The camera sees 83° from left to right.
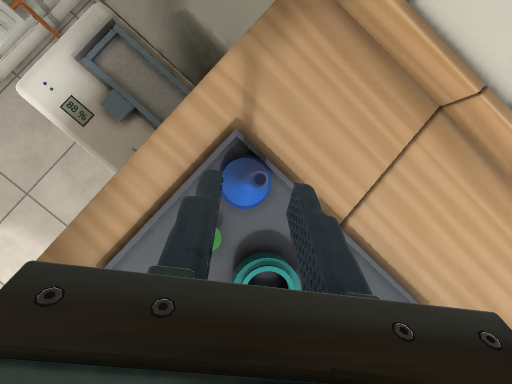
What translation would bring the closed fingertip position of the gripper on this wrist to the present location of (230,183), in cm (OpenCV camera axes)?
(-2.1, -0.8, 8.5)

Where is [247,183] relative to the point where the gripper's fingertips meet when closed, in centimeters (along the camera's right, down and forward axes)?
(-0.5, -0.6, 3.0)

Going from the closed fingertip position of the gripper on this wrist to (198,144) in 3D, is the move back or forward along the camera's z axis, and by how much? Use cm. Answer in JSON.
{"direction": "forward", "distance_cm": 11.1}

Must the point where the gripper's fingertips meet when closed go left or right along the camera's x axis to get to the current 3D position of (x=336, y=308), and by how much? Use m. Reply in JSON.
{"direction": "right", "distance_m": 0.018}

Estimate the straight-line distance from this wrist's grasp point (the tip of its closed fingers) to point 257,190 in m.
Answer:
0.09

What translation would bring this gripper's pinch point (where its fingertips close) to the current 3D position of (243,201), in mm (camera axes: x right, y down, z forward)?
(-11, 7, 91)

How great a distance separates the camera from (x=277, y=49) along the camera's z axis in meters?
0.27

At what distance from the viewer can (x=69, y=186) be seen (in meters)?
1.08

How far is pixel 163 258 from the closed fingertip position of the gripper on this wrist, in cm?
7.5

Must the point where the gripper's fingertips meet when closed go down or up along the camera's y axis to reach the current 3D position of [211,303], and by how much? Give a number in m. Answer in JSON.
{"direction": "down", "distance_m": 0.022}

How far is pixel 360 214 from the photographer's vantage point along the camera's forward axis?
283 millimetres

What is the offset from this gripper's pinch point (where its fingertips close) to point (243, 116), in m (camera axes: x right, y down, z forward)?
(-0.012, -0.071, 0.115)

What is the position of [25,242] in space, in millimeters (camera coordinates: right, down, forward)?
(-846, 185, 1062)

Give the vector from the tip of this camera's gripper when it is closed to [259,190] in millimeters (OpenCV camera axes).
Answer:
(3, -2, 87)

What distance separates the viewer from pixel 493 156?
293 millimetres

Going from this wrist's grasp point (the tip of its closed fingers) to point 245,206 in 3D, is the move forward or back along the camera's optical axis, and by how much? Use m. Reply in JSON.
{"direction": "forward", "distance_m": 0.104}

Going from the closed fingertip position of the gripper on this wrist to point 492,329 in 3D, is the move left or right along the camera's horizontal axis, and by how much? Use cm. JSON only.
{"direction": "right", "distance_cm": 5.5}

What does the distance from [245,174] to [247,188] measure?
1.1cm

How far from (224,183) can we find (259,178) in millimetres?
96
